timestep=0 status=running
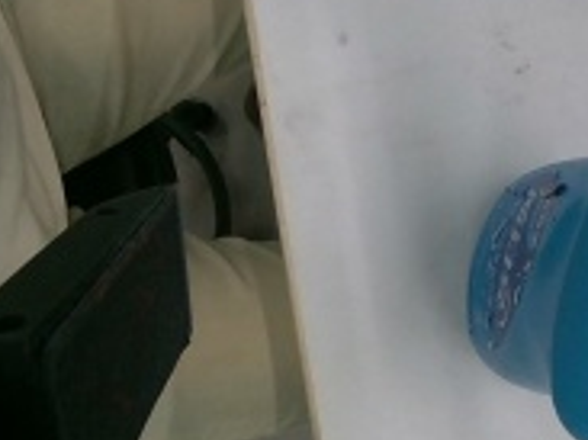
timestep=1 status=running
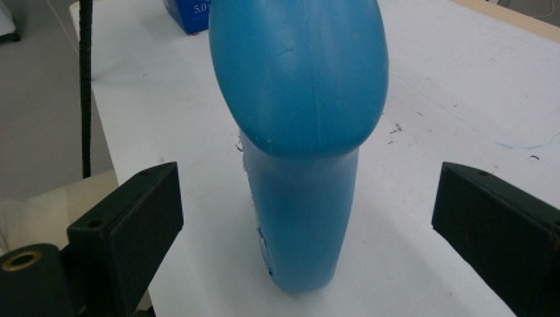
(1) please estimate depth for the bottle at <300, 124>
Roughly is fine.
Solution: about 0.08 m
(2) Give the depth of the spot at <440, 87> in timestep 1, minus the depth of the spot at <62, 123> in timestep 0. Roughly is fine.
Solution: -0.22 m
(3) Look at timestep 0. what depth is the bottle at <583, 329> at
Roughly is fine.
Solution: about 0.16 m
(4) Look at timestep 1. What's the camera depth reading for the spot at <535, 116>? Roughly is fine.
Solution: about 0.25 m
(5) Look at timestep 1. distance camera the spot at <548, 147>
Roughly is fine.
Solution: about 0.23 m
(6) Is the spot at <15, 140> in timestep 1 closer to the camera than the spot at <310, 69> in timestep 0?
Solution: nope
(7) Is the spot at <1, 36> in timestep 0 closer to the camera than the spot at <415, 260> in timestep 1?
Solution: nope
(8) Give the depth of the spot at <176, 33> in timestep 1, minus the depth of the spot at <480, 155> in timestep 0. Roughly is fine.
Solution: 0.10 m
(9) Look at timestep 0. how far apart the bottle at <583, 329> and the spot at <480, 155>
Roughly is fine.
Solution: about 0.17 m
